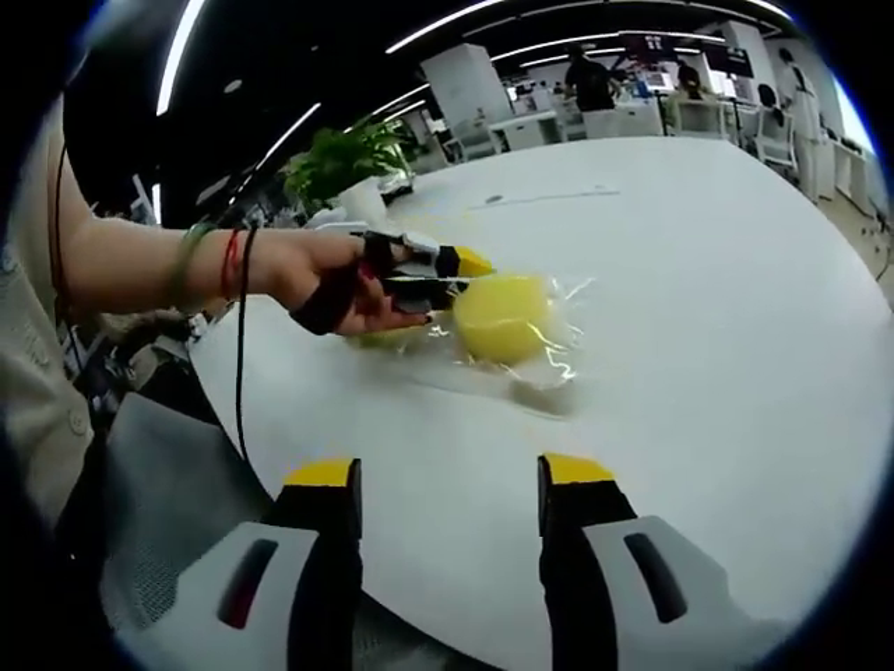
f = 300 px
Would you say the round bright yellow silicone block located at 500,313 is wider than 3 centimetres?
yes

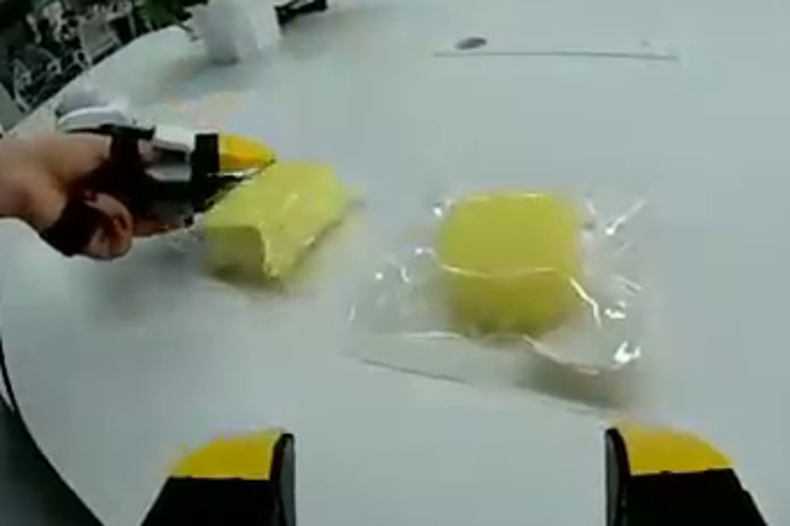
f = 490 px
Would you say the round yellow silicone block located at 504,243 is wider than 3 centimetres?
yes

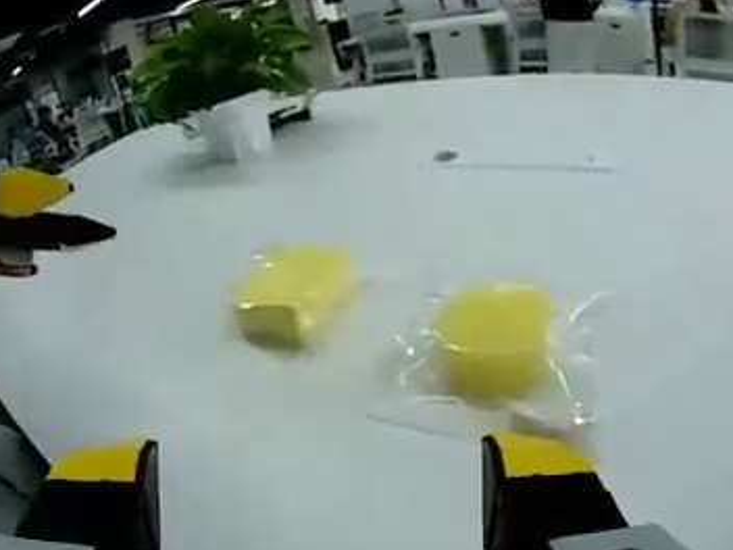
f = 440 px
Would you say the square yellow silicone block located at 300,288 is wider than 4.4 centimetres?
yes

